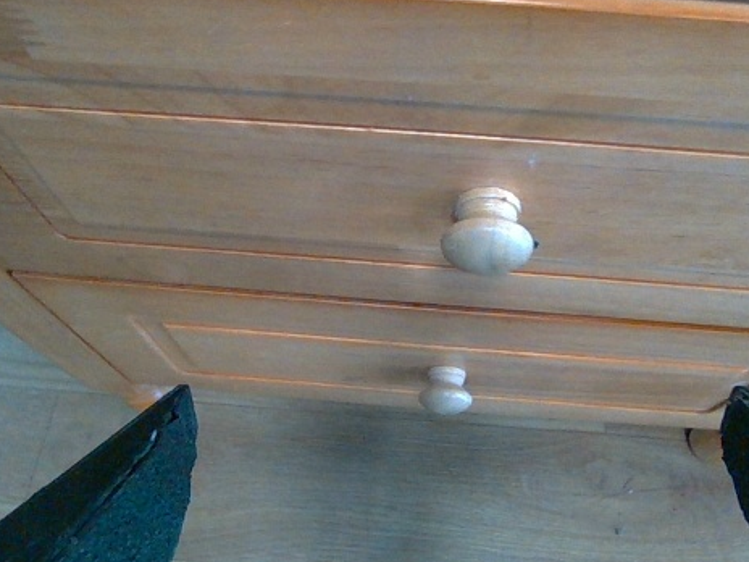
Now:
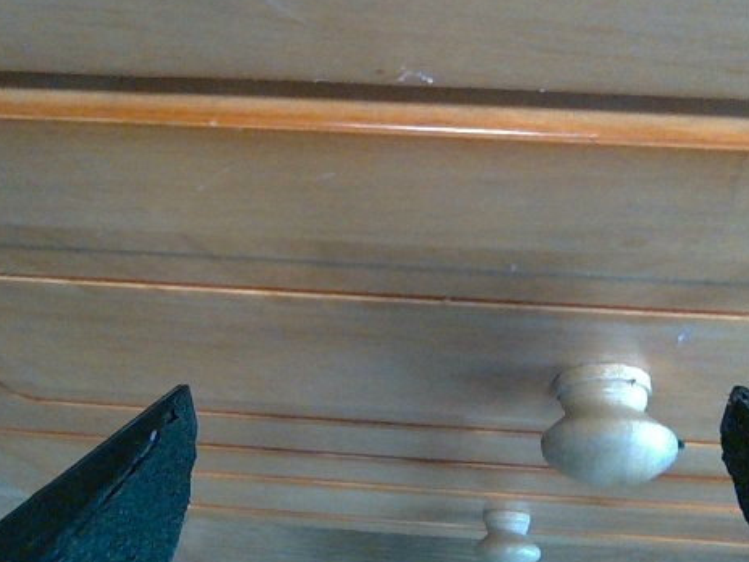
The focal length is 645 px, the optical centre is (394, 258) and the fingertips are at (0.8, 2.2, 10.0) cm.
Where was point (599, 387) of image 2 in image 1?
[481, 202]
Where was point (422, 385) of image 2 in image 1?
[364, 212]
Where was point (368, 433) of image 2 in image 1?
[331, 268]
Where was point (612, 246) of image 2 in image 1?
[468, 79]
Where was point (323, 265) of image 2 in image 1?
[288, 97]
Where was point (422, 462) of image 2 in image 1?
[375, 304]
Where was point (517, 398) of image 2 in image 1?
[432, 224]
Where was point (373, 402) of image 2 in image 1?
[331, 232]
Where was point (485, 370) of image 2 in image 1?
[405, 195]
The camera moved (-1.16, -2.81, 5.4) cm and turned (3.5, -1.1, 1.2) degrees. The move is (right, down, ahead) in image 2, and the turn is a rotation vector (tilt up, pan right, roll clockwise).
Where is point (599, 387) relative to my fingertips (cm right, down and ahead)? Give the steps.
Same point in image 1: (481, 202)
Lens distortion: small
Without the rotation = (481, 202) rotated by (-3.5, 1.1, -1.2) degrees = (493, 240)
Shift in y = 240 - 387 = -147 px
Pixels from centre = 240 - 258 = -18 px
Depth = (focal length * move down - pixels from centre * move ahead) / shift = (645 * (-2.81) - (-18) * 5.4) / (-147) = (-1812.45 - (-97.2)) / (-147) = -1715.25 / (-147) = 11.7 cm
Right of the camera = (x - centre x) * depth / focal length = (599 - 394) * 11.7 / 645 = 3.7 cm
Down from the camera = (y - centre y) * depth / focal length = (387 - 258) * 11.7 / 645 = 2.3 cm
Offset = (right, down, depth) - fingertips = (3.7, 2.3, 11.7) - (0.8, 2.2, 10.0) = (2.9, 0.1, 1.7) cm
Between the fingers? maybe
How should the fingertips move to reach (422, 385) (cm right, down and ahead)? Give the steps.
Same point in image 1: (364, 212)
Lens distortion: small
Without the rotation = (364, 212) rotated by (-3.5, 1.1, -1.2) degrees = (376, 252)
Shift in y = 252 - 385 = -133 px
Pixels from centre = 252 - 258 = -6 px
Depth = (focal length * move down - pixels from centre * move ahead) / shift = (645 * (-2.81) - (-6) * 5.4) / (-133) = (-1812.45 - (-32.4)) / (-133) = -1780.05 / (-133) = 13.4 cm
Right of the camera = (x - centre x) * depth / focal length = (422 - 394) * 13.4 / 645 = 0.6 cm
Down from the camera = (y - centre y) * depth / focal length = (385 - 258) * 13.4 / 645 = 2.6 cm
Offset = (right, down, depth) - fingertips = (0.6, 2.6, 13.4) - (0.8, 2.2, 10.0) = (-0.2, 0.4, 3.4) cm
Between the fingers? no
